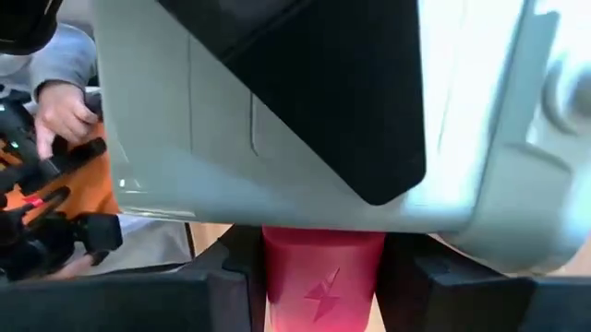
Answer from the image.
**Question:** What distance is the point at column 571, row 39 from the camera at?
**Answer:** about 2.0 inches

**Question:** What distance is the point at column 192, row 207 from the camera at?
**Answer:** about 2.5 inches

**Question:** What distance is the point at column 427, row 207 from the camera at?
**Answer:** about 2.5 inches

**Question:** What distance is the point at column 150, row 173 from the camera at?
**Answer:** about 2.5 inches

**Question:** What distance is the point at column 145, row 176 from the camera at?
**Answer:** about 2.5 inches

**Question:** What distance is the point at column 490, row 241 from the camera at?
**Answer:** about 2.5 inches

